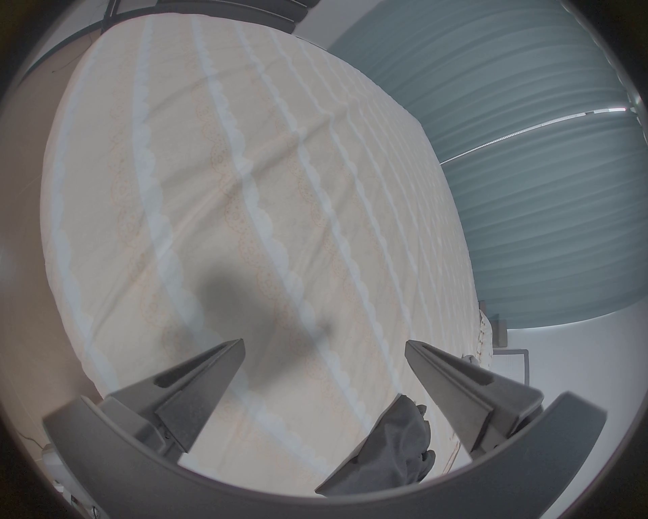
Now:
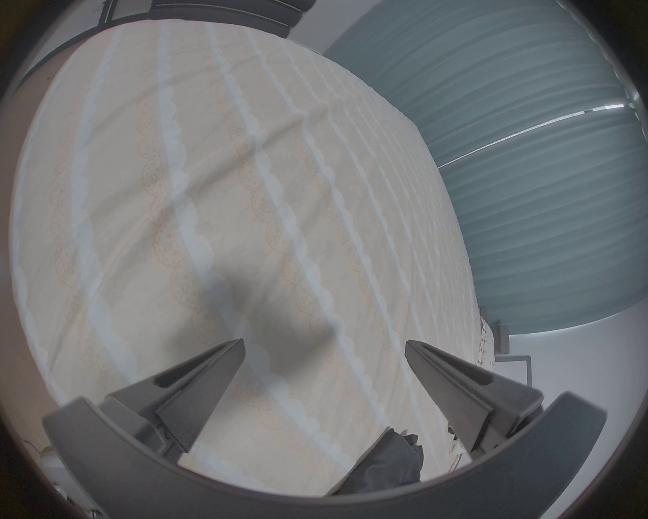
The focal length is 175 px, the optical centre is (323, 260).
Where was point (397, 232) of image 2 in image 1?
[405, 220]
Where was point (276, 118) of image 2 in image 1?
[309, 117]
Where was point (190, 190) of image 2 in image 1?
[251, 171]
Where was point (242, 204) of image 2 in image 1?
[292, 187]
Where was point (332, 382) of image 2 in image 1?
[359, 340]
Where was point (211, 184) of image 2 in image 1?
[267, 169]
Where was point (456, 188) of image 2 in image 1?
[458, 184]
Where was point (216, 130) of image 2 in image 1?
[265, 124]
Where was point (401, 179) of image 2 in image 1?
[408, 174]
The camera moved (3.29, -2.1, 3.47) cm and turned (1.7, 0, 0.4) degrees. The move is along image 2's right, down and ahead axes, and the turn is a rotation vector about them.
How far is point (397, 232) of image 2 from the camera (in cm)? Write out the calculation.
Match in image 1: (405, 220)
Lens distortion: small
Without the rotation = (405, 220) rotated by (-1.7, 0, -0.4) degrees = (404, 225)
Shift in x = 404 - 397 = 7 px, too small to triangulate
Depth by eye ≈ 27.5 cm
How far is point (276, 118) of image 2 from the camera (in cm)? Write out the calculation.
Match in image 1: (309, 117)
Lens distortion: too large to triangulate
Depth by eye ≈ 16.1 cm
